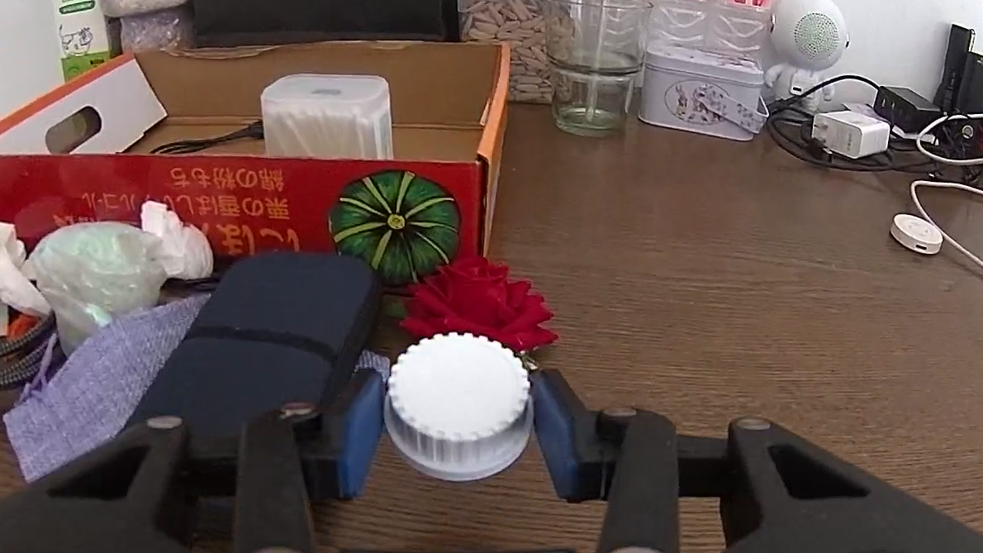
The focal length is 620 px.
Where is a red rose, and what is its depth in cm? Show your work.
Position in the image: (473, 296)
Endpoints: (411, 292), (550, 311)
Size in the image = √((550 - 411)² + (311 - 292)²) = 140 px
Actual size ≈ 5.5 cm
Distance from the camera = focal length × actual size / size in the image = 620 × 5.5 / 140 = 24.4 cm
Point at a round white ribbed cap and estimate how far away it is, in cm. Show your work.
Position in the image: (459, 393)
Endpoints: (385, 407), (530, 407)
Size in the image = 530 - 385 = 145 px
Actual size ≈ 3.0 cm
Distance from the camera = focal length × actual size / size in the image = 620 × 3.0 / 145 = 12.8 cm
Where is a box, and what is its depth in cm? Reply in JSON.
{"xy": [69, 158], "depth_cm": 26.8}
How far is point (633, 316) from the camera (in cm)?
28.0
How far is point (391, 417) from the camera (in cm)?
12.3
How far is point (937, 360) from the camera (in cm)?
23.9
